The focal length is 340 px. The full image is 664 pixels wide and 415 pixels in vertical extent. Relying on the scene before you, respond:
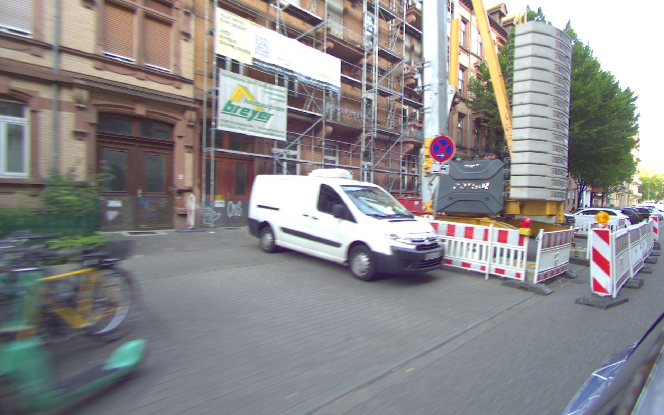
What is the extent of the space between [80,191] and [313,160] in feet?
27.0

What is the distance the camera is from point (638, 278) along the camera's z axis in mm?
6665

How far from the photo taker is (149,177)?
11.5m

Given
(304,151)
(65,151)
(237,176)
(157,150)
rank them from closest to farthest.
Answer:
(65,151) → (157,150) → (237,176) → (304,151)

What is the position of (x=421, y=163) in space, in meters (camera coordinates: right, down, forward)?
(2.95, -1.20, 10.73)

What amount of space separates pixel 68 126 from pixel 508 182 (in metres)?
12.2

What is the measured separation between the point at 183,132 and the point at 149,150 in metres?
1.24

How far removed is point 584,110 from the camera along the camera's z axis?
1974 centimetres

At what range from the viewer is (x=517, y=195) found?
27.0 feet

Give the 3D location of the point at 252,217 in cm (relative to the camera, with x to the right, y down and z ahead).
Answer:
(-198, 36, 908)

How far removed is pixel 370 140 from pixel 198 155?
373 inches

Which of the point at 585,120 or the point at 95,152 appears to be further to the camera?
the point at 585,120

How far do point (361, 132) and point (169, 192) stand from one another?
30.2 feet

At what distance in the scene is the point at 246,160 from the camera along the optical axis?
13943 millimetres

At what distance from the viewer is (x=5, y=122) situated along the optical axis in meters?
9.06

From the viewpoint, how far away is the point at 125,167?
432 inches

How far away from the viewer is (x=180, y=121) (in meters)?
11.8

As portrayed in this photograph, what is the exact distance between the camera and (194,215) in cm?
1207

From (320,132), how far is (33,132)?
9962 millimetres

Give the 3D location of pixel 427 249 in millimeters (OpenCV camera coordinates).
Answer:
(1804, 792, 6175)

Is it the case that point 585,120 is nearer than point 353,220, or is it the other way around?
point 353,220

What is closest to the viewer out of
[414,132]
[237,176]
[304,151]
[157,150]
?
[157,150]

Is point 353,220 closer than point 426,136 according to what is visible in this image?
Yes
